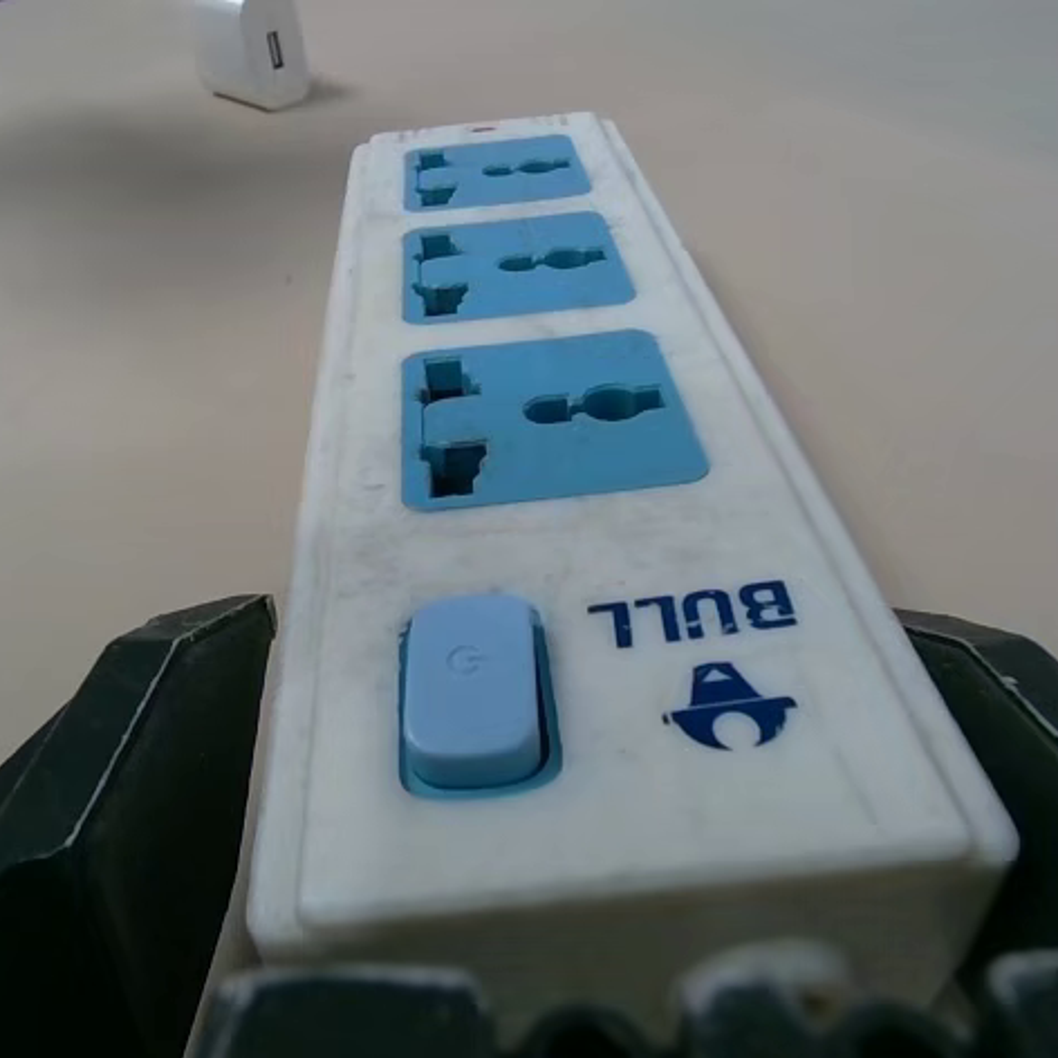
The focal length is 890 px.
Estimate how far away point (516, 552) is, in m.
0.09
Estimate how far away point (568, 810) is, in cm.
6.5
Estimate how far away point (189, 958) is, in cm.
7.4
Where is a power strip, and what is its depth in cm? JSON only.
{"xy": [608, 727], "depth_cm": 7.0}
